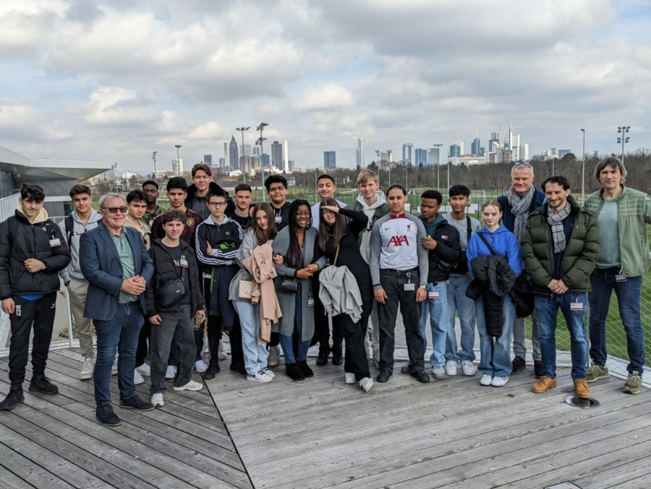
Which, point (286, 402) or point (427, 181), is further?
point (427, 181)

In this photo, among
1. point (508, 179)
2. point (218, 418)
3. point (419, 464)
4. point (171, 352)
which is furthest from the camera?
point (508, 179)

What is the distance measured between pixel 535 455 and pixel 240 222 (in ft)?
10.5

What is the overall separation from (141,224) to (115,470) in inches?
85.4

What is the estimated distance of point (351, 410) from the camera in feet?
13.4

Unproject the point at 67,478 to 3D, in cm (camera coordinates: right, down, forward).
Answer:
(-160, 145, 313)

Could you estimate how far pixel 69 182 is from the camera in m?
54.1

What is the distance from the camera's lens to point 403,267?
455 centimetres

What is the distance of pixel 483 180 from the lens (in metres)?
60.0

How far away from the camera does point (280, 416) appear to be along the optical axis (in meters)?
3.98

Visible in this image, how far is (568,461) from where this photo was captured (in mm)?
3239

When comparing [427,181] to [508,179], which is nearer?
[508,179]

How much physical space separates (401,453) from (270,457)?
879 mm

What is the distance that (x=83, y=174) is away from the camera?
54.0 meters

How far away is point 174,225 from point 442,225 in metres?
2.39

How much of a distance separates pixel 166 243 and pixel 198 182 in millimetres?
1290

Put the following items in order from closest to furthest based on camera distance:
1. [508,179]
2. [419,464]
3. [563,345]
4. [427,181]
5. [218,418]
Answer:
[419,464]
[218,418]
[563,345]
[508,179]
[427,181]

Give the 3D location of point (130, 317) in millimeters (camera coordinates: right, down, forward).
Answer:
(-1503, 563, 3894)

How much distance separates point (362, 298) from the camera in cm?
457

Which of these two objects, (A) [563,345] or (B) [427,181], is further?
(B) [427,181]

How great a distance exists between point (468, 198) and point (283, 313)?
203 centimetres

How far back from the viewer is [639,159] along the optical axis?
52.7 m

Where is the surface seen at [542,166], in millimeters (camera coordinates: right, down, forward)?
(25546, -9096, 59443)
